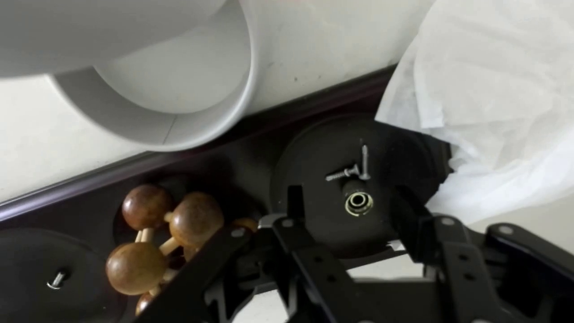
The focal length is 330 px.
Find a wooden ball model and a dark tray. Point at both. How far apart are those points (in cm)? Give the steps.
Wooden ball model: pixel (148, 203), depth ≈ 15.8 cm
Dark tray: pixel (226, 167), depth ≈ 17.2 cm
Gap across the image ≈ 3.8 cm
Depth gap = 17.2 − 15.8 = 1.4 cm
Distance = √(gap across the image² + depth gap²) = √(3.8² + 1.4²) = 4.0 cm
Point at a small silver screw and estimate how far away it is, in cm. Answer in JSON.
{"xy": [363, 176], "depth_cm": 17.7}
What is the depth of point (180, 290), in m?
0.090
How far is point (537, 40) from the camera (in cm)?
14.4
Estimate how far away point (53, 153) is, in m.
0.175
